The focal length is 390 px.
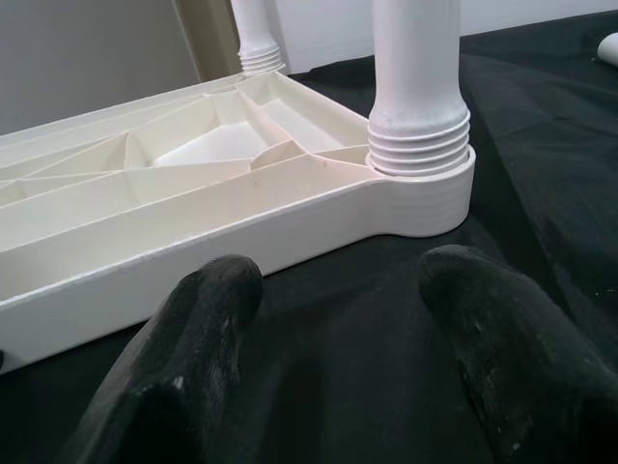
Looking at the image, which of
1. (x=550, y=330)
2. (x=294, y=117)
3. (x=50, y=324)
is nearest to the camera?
(x=550, y=330)

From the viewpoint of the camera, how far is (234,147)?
0.295 metres

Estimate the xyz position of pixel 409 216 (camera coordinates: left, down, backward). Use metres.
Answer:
(-0.044, -0.005, -0.169)

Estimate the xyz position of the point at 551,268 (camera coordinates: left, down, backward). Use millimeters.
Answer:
(-87, 15, -139)

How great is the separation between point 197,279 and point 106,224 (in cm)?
12.1

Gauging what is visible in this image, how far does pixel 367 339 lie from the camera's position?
134mm

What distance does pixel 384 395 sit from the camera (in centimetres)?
11.5

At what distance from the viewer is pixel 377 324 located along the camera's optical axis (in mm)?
139

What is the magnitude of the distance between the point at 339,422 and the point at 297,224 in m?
0.080

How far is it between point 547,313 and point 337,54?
1.296 feet

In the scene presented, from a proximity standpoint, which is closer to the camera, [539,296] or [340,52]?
[539,296]

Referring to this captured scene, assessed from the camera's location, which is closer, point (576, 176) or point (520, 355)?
point (520, 355)

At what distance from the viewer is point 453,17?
0.457 ft

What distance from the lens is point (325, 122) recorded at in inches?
10.89

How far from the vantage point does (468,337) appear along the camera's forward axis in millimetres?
78

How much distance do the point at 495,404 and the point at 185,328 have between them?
56mm

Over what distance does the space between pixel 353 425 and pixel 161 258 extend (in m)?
0.091

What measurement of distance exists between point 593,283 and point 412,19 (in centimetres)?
10.9

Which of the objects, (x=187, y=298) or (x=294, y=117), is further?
(x=294, y=117)

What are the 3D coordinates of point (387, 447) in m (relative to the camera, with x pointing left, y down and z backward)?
(-0.020, 0.057, -0.101)

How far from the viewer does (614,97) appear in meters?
0.238

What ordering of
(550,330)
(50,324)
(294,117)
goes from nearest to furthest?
1. (550,330)
2. (50,324)
3. (294,117)

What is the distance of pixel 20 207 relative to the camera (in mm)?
200
